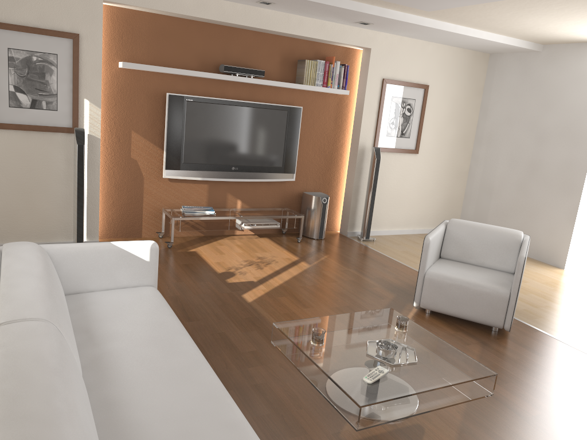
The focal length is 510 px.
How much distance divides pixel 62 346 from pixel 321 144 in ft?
15.9

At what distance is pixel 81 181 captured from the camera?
4642mm

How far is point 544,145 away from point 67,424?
627cm

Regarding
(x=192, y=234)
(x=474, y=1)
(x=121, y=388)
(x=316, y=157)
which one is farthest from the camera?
(x=316, y=157)

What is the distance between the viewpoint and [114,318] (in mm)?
2707

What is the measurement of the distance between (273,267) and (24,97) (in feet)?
8.88

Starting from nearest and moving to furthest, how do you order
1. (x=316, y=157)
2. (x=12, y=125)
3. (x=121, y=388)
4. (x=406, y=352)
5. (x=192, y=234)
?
(x=121, y=388), (x=406, y=352), (x=12, y=125), (x=192, y=234), (x=316, y=157)

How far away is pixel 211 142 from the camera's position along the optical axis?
5.54 m

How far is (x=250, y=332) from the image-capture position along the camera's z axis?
11.7 ft

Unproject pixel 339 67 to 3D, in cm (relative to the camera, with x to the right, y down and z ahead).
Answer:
(53, -178, 595)

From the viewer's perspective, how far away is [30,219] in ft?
15.5

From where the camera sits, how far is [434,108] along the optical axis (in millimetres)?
6685

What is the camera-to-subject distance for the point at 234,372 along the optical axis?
119 inches

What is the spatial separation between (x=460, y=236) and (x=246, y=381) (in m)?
2.50

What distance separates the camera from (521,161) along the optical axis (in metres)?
6.51

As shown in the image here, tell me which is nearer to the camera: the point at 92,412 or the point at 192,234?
the point at 92,412

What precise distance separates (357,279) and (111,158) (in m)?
2.76

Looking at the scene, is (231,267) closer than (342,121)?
Yes

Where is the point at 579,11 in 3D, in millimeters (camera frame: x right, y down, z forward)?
(2424, -1772, 4312)

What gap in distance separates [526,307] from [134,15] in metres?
4.62

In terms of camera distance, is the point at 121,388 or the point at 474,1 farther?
the point at 474,1

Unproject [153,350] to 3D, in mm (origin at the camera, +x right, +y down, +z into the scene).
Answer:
(-664, 618, 2409)

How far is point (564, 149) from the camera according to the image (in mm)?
5993
